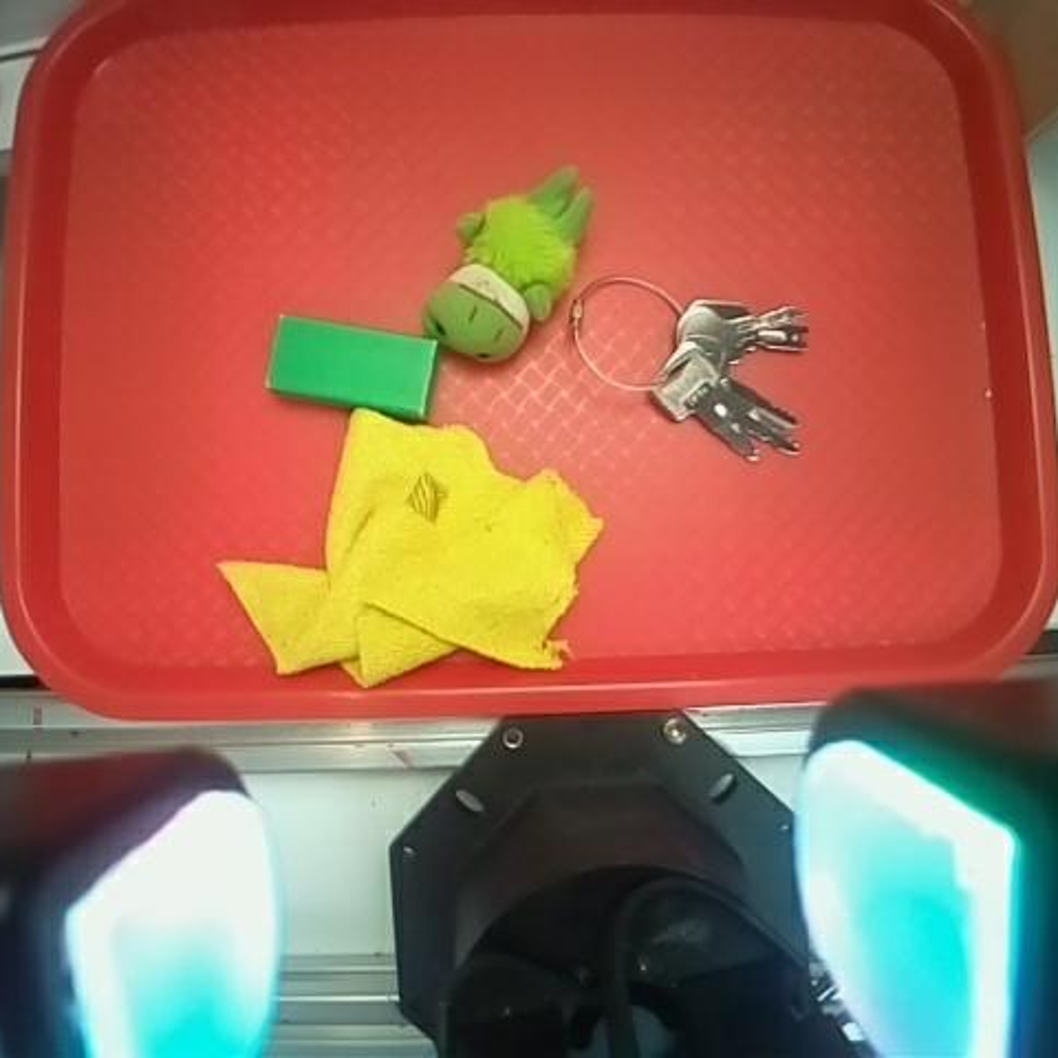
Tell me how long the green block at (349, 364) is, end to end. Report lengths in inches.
It's 2.5 inches long.
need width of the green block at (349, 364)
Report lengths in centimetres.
Close to 3.0 centimetres.
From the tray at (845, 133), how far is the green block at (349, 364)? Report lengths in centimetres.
About 22.3 centimetres, straight-line.
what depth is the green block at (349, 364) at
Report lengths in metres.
That's 0.265 metres.
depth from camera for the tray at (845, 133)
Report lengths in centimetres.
Close to 29.0 centimetres.
